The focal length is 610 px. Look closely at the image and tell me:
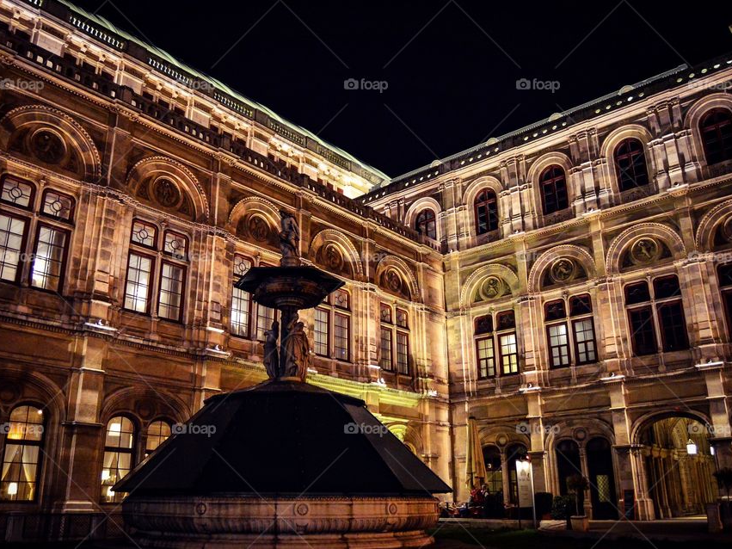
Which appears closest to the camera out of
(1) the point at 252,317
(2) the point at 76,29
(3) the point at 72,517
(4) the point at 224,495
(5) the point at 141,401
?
(4) the point at 224,495

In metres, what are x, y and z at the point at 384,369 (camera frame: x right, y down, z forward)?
(0.79, 4.01, 25.73)

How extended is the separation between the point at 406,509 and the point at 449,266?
21.4m

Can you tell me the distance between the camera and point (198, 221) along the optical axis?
19902 mm

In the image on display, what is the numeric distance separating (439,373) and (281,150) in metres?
14.3

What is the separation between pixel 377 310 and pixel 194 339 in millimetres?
9024

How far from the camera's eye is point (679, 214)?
2357 cm

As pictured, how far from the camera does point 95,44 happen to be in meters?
25.7

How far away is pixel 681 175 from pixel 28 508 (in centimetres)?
2423

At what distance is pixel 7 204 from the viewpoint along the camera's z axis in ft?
51.4

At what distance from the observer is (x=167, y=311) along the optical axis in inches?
739

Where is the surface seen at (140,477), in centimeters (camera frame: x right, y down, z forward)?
(-376, 338, 1007)

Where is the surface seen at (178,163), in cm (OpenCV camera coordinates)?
(-612, -361, 1974)

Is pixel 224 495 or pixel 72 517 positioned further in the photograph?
pixel 72 517

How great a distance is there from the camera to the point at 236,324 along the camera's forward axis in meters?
20.6

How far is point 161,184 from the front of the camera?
63.6ft

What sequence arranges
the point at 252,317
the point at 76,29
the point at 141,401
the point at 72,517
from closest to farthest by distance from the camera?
1. the point at 72,517
2. the point at 141,401
3. the point at 252,317
4. the point at 76,29

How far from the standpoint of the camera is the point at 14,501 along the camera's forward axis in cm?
1410

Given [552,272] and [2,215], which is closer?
[2,215]

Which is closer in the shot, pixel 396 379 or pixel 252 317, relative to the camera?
pixel 252 317

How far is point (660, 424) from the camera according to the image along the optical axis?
2534cm

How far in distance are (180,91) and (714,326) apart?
24.2 meters

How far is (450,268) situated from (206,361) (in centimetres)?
1479
